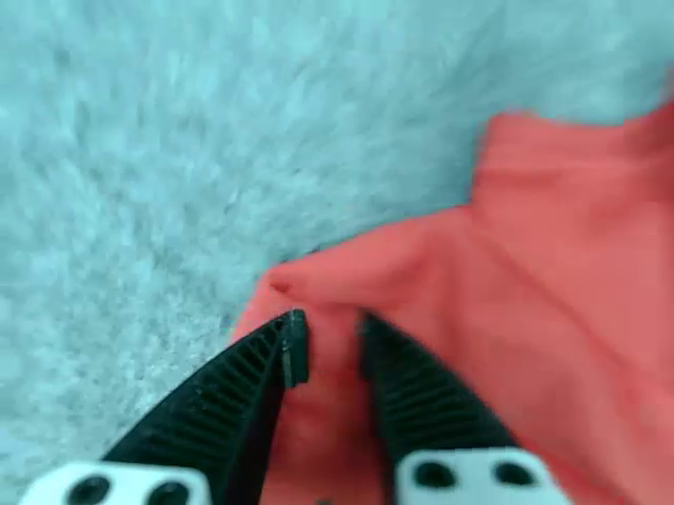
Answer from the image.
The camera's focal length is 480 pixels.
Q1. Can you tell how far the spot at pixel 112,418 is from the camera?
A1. About 133 mm

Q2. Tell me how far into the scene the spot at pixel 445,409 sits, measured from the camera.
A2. About 93 mm

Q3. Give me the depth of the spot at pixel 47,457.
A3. About 130 mm

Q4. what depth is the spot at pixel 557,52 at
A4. About 160 mm

